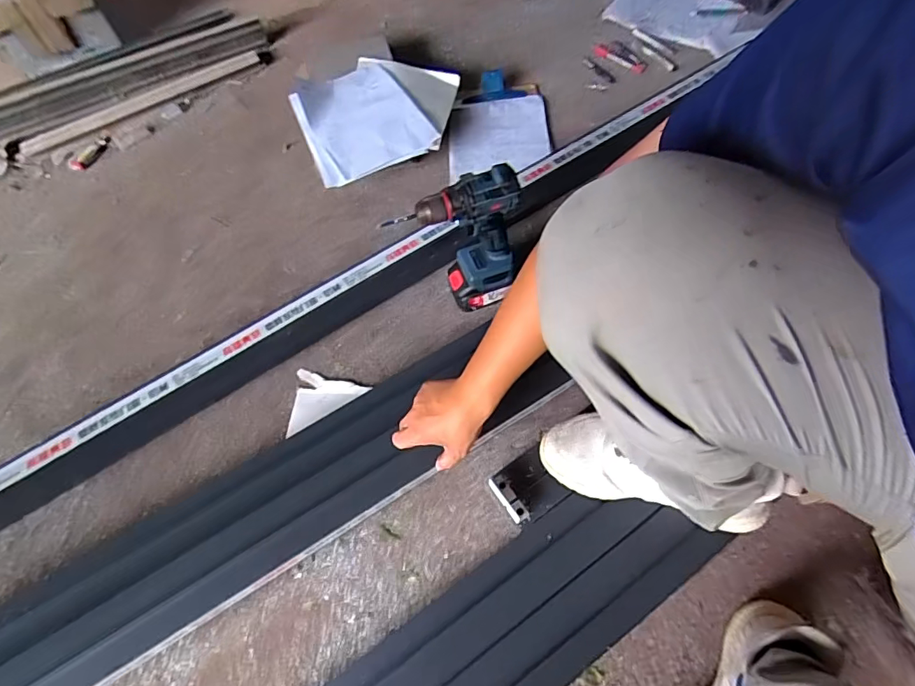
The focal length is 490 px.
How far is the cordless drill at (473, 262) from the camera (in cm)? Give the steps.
Edge pixels: (507, 164), (465, 311)
True size ≈ 23.3 cm
Size in the image = √((507 - 465)² + (311 - 164)²) = 153 px
Distance from the camera = focal length × true size / size in the image = 490 × 23.3 / 153 = 74.6 cm
